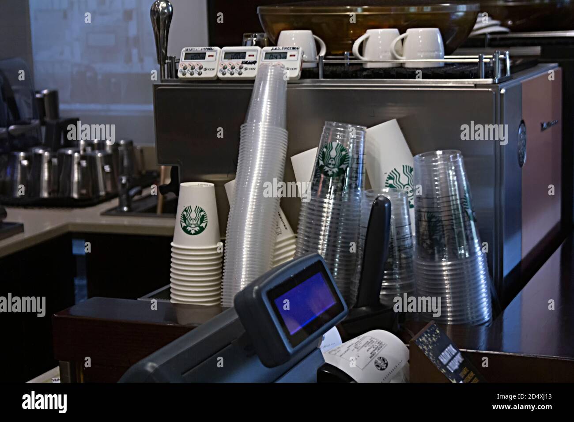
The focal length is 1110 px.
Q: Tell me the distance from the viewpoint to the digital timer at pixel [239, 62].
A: approx. 189 centimeters
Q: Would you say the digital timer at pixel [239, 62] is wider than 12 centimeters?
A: no
